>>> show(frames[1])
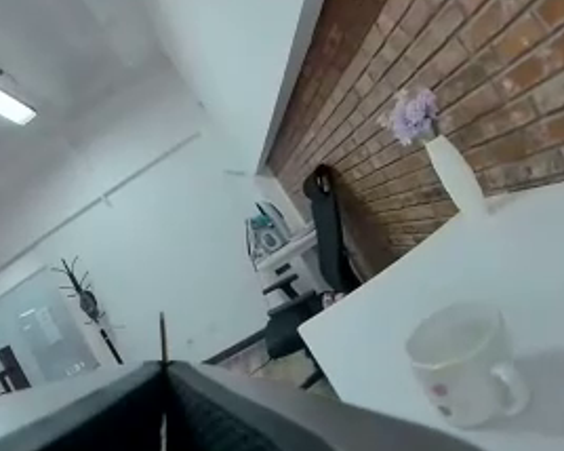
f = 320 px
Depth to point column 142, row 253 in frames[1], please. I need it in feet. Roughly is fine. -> 10 feet.
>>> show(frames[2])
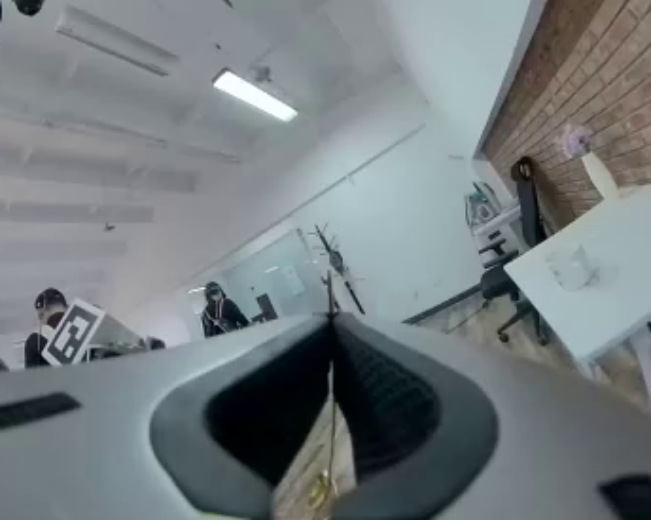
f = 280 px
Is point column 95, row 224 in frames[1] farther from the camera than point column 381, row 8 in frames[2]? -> Yes.
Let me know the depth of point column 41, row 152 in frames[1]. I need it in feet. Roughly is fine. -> 9 feet.
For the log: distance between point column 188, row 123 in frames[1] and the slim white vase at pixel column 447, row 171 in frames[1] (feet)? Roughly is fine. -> 10 feet.
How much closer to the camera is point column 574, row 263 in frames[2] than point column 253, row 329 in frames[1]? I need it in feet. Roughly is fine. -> 9 feet.
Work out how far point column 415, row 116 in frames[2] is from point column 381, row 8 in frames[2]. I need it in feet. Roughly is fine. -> 5 feet.
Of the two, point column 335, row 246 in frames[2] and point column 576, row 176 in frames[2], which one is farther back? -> Point column 335, row 246 in frames[2].
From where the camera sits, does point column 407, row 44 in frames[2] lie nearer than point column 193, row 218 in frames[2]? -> Yes.
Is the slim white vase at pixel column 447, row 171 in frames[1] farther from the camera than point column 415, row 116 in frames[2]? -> No.
